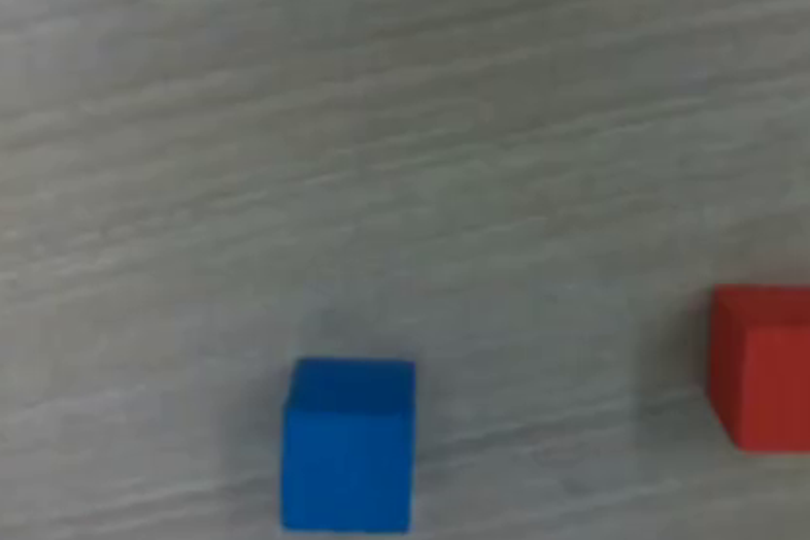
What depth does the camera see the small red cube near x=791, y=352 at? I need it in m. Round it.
About 0.22 meters.
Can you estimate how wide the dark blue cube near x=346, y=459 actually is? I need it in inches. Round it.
I'd say 1 inch.
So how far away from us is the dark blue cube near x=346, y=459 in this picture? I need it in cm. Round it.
23 centimeters.
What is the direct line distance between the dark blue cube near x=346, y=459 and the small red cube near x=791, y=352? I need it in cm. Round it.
About 9 centimeters, straight-line.
